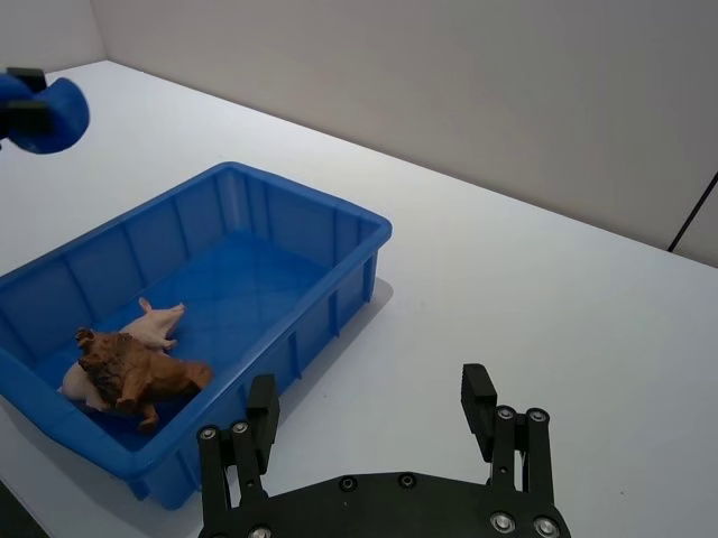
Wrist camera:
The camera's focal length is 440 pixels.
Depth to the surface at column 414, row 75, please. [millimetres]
521 millimetres

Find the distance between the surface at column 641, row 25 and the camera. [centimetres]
38.0 centimetres

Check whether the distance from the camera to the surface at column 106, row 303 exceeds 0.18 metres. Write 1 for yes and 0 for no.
1

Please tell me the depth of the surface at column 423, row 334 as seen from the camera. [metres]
0.350 metres

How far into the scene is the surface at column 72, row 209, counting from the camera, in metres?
0.466 metres

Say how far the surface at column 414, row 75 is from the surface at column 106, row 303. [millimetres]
409 millimetres

